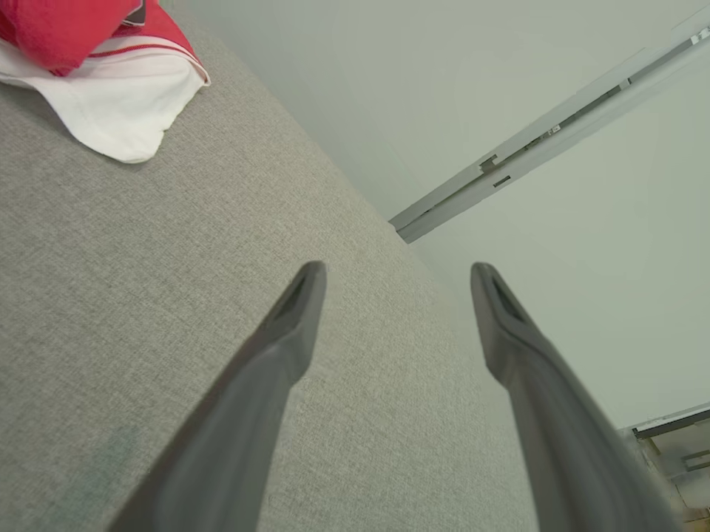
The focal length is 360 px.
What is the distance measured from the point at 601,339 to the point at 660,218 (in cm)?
35.7

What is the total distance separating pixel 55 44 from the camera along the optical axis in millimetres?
177

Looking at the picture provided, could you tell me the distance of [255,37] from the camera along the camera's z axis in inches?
24.06

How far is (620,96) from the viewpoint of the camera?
555 mm

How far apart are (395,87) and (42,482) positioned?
0.65m

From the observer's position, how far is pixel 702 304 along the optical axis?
2.496 ft

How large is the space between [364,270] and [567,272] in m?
0.64

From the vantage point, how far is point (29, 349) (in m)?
0.15

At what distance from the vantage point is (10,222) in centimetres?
16.0

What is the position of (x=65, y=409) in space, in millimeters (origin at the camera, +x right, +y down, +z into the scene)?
(-113, 56, 148)

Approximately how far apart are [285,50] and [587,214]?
25.79 inches

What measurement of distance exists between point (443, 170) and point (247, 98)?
44.3 centimetres

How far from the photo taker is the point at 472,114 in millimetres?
618

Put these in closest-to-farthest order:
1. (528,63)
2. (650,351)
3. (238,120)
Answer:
(238,120) → (528,63) → (650,351)

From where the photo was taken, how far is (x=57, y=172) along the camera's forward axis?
0.18 m

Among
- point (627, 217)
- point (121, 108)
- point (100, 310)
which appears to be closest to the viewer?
point (100, 310)

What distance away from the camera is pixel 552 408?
2.43 inches

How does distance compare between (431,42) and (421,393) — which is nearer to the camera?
(421,393)

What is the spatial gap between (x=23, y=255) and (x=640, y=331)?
1.11m

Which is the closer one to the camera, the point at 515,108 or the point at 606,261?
the point at 515,108

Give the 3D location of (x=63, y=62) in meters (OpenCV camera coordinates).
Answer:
(-0.146, -0.102, 0.182)

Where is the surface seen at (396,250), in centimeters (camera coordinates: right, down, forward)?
(5.1, -1.8, 42.4)

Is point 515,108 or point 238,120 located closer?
point 238,120
